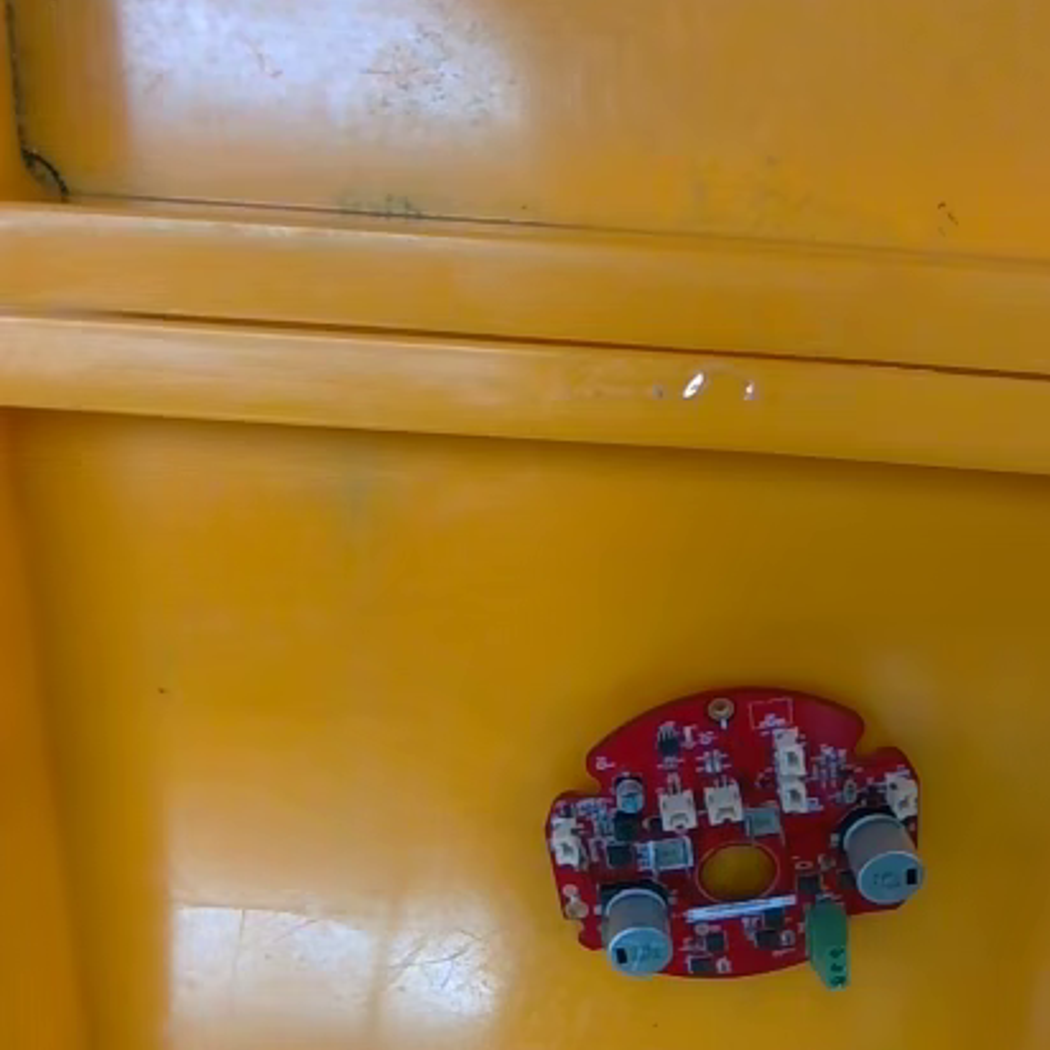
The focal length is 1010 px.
Input: Edge to edge, how wide is the spare board?
Output: Around 88 mm
Input: Work out how far the glossy yellow bin @ (615, 314) is from the spare board @ (735, 834).
Output: Around 141 mm
